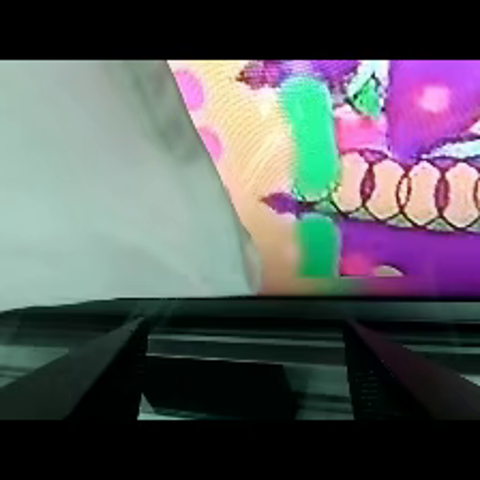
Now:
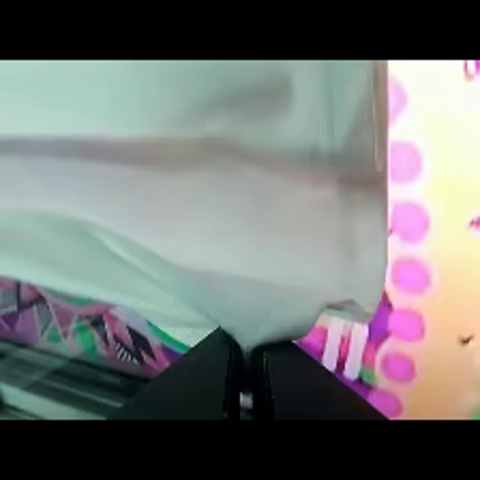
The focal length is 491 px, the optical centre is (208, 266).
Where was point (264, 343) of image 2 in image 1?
on the gripper
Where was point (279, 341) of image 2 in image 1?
on the gripper
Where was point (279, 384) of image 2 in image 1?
on the gripper
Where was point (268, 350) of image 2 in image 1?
on the gripper
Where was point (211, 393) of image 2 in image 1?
on the gripper
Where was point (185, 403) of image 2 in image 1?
on the gripper
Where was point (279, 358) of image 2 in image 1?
on the gripper
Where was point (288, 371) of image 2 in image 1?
on the gripper
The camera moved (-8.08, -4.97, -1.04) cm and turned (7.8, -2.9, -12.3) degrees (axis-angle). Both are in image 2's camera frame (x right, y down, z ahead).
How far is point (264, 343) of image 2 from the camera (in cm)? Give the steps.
In image 1: it moves with the camera, so can't triangulate
Depth ≈ 14.2 cm
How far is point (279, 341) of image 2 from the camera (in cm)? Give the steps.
In image 1: it moves with the camera, so can't triangulate
Depth ≈ 14.2 cm
